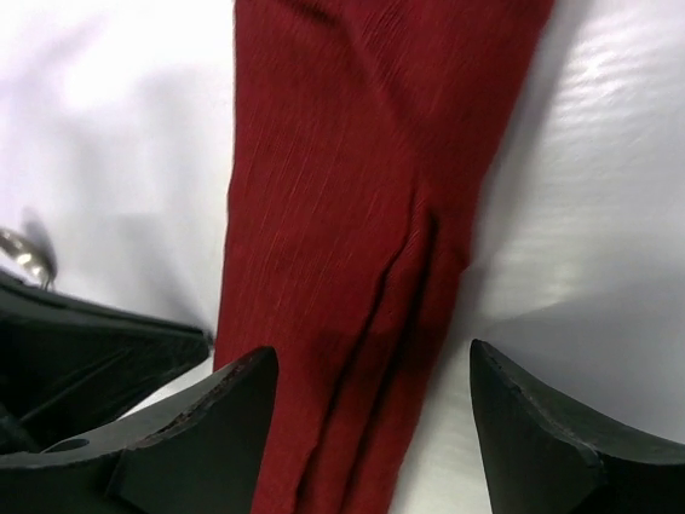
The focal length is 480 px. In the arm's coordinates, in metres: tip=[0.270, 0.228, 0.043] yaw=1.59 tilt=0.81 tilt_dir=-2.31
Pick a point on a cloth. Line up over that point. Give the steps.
Cloth: pixel (375, 105)
Spot straight below the gripper: (388, 346)
Gap right in the picture ≈ -0.005 m
Gap up in the picture ≈ 0.072 m
Picture right, in the arm's axes = (cos(yaw), sin(yaw)) = (cos(1.59), sin(1.59)) = (-0.019, 1.000)
Picture up, in the arm's axes = (-sin(yaw), cos(yaw)) = (-1.000, -0.019)
Move = gap right * picture right + gap up * picture up = -0.005 * (-0.019, 1.000) + 0.072 * (-1.000, -0.019) = (-0.072, -0.006) m
Goal = tip + move = (0.270, 0.228) + (-0.072, -0.006) = (0.198, 0.222) m
Distance to move = sqrt((-0.072)^2 + (-0.006)^2) = 0.072 m
Lined up already (within 0.02 m)? 0.072 >= 0.02, so no
